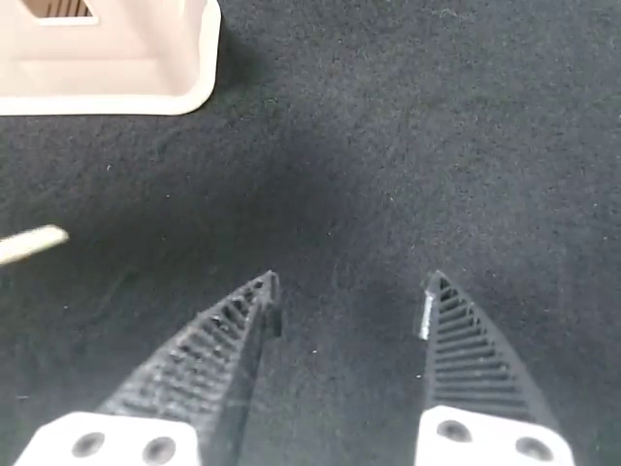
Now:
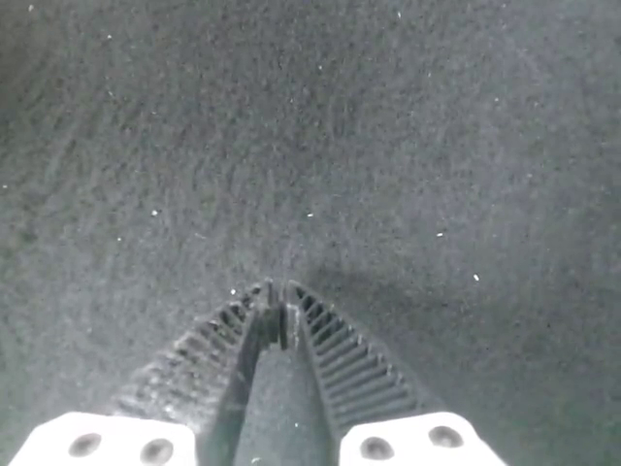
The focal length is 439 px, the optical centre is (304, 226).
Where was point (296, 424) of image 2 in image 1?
out of view
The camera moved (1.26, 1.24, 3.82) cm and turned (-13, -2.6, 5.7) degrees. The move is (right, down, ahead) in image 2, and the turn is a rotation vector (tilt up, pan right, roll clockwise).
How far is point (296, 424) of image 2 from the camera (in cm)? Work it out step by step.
Match in image 1: out of view, so can't triangulate
Estimated depth ≈ 12.6 cm
